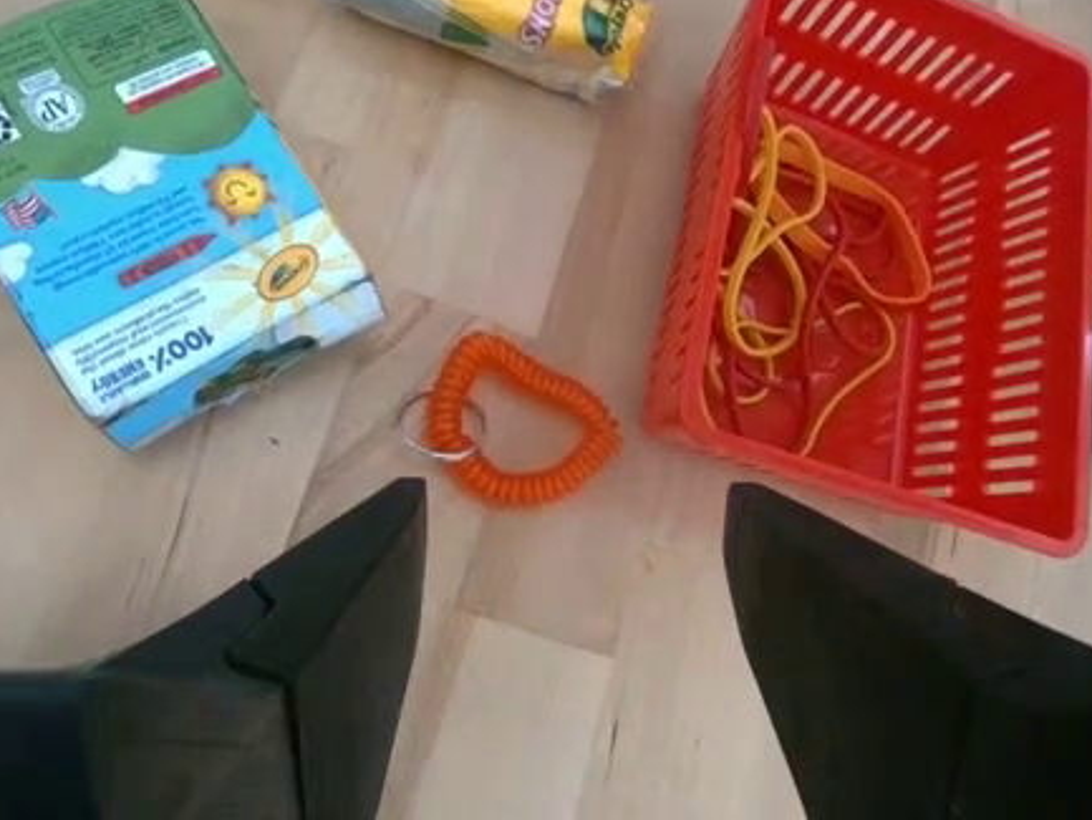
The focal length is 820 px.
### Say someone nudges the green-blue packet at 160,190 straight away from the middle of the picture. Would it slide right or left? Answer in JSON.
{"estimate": "left"}

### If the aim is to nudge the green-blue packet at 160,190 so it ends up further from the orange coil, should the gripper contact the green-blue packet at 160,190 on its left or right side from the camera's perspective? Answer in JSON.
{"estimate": "right"}

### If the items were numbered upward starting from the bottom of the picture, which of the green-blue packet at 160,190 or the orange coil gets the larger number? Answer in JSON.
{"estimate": "the green-blue packet"}

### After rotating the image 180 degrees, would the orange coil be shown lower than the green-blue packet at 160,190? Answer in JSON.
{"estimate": "no"}

